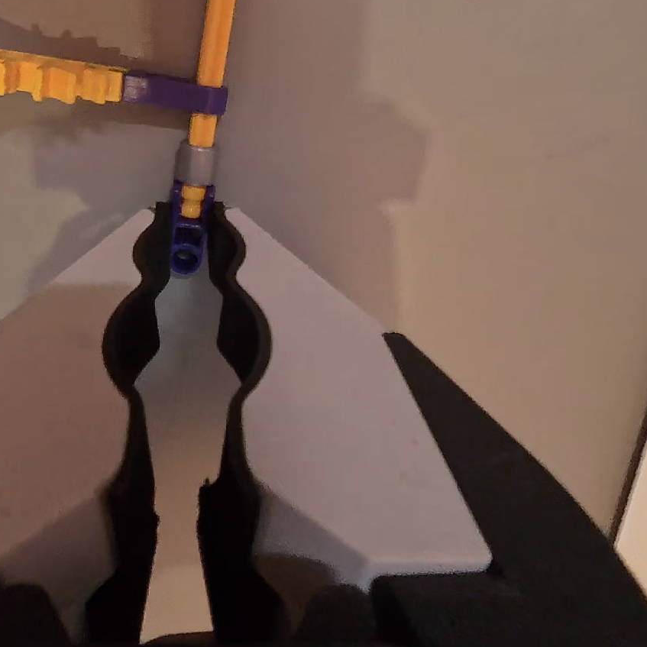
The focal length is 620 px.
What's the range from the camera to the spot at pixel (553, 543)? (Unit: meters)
0.075 m
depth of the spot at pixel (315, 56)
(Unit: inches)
5.5 in
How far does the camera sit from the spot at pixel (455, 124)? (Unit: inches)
5.9 in
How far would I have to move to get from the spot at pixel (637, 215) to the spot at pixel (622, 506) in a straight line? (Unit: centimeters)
8.6 cm
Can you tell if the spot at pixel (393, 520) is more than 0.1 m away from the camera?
No
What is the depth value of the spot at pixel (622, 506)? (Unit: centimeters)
20.3 cm
